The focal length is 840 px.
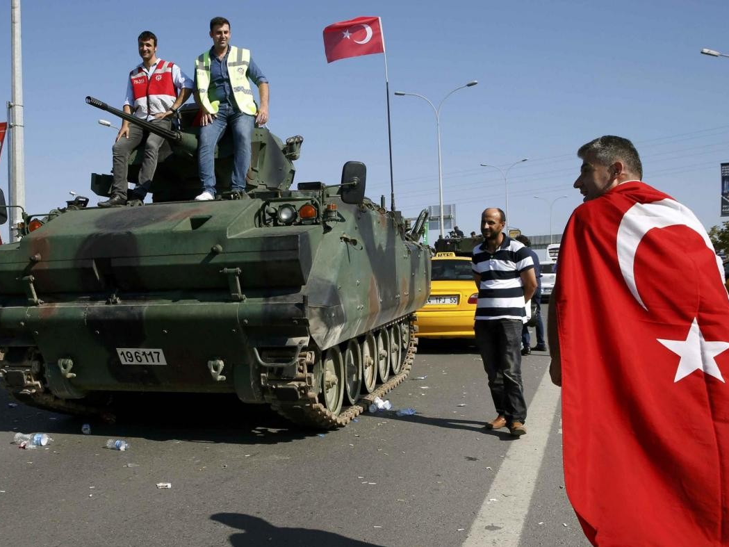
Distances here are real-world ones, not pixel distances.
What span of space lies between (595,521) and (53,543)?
2841 millimetres

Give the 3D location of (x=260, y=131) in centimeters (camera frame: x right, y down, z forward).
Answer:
(-101, -138, 821)

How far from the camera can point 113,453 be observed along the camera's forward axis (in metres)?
6.22

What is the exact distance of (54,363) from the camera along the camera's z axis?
6.55m

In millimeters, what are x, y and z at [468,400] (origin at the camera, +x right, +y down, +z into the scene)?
(1044, 1273, 8420)

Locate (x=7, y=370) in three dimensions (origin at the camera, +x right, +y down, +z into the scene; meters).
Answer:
(-2.75, 0.75, 6.56)

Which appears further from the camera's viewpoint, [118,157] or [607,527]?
[118,157]

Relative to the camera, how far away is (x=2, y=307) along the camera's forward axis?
6.56 meters

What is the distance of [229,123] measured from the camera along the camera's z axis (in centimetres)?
801

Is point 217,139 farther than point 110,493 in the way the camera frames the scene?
Yes

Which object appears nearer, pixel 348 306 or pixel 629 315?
pixel 629 315

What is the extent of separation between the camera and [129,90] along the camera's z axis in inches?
324

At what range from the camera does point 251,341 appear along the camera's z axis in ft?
19.4

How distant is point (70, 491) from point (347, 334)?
235 cm

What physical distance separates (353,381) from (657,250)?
550cm

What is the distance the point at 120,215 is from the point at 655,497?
17.1 feet

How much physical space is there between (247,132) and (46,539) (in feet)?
14.8

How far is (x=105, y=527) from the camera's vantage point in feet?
14.5

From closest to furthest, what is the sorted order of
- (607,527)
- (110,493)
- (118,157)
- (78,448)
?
(607,527) → (110,493) → (78,448) → (118,157)

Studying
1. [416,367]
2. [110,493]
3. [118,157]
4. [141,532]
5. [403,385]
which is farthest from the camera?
[416,367]

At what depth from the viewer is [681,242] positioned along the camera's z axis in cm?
259

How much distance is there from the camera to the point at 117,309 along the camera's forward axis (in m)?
6.11

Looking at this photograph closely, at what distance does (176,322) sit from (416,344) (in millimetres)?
5808
